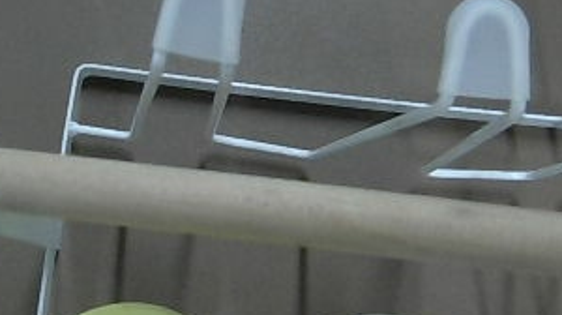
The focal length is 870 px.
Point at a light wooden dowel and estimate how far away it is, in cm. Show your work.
Location: (147, 195)
Endpoints: (370, 254), (377, 192)
Span in the image = sqrt((377 - 370)^2 + (254 - 192)^2) = 62 px
Physical span ≈ 1.3 cm
Depth = focal length * physical span / span in the image = 870 * 1.3 / 62 = 18.2 cm
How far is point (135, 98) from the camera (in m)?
0.36
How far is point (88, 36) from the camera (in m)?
0.37
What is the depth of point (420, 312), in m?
0.34
